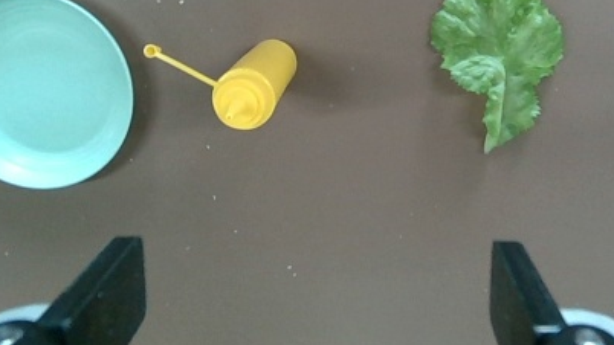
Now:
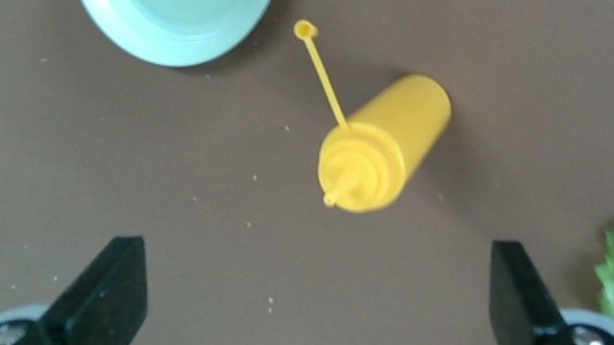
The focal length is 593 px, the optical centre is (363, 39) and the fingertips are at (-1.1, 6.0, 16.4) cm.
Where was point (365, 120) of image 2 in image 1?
[230, 70]
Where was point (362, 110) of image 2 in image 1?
[227, 73]
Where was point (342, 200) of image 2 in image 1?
[240, 120]
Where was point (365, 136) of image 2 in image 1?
[234, 76]
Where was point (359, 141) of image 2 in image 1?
[231, 80]
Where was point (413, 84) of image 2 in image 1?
[257, 48]
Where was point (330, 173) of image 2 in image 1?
[223, 108]
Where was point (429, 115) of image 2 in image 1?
[278, 56]
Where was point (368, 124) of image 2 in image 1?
[233, 70]
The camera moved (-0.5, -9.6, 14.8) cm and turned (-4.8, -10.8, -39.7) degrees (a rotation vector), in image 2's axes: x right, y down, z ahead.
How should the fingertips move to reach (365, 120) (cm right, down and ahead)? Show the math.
Same point in image 1: (230, 70)
Lens distortion: small
With the camera's turn undone = (230, 70) rotated by (4.8, 10.8, 39.7) degrees = (362, -30)
Shift in y = -30 - 120 = -150 px
Pixels from centre = -30 - 39 = -69 px
Depth = (focal length × move down - pixels from centre × move ahead) / shift = (593 × (-9.6) - (-69) × 14.8) / (-150) = (-5692.8 - (-1021.2)) / (-150) = -4671.6 / (-150) = 31.1 cm
Right of the camera = (x - centre x) × depth / focal length = (365 - 363) × 31.1 / 593 = 0.1 cm
Down from the camera = (y - centre y) × depth / focal length = (120 - 39) × 31.1 / 593 = 4.2 cm
Offset = (right, down, depth) - fingertips = (0.1, 4.2, 31.1) - (-1.1, 6.0, 16.4) = (1.2, -1.8, 14.7) cm
Between the fingers? no
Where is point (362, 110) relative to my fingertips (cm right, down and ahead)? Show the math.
Same point in image 1: (227, 73)
Lens distortion: small
With the camera's turn undone = (227, 73) rotated by (4.8, 10.8, 39.7) degrees = (358, -29)
Shift in y = -29 - 110 = -139 px
Pixels from centre = -29 - 39 = -68 px
Depth = (focal length × move down - pixels from centre × move ahead) / shift = (593 × (-9.6) - (-68) × 14.8) / (-139) = (-5692.8 - (-1006.4)) / (-139) = -4686.4 / (-139) = 33.7 cm
Right of the camera = (x - centre x) × depth / focal length = (362 - 363) × 33.7 / 593 = -0.1 cm
Down from the camera = (y - centre y) × depth / focal length = (110 - 39) × 33.7 / 593 = 4.0 cm
Offset = (right, down, depth) - fingertips = (-0.1, 4.0, 33.7) - (-1.1, 6.0, 16.4) = (1.0, -2.0, 17.3) cm
Between the fingers? no
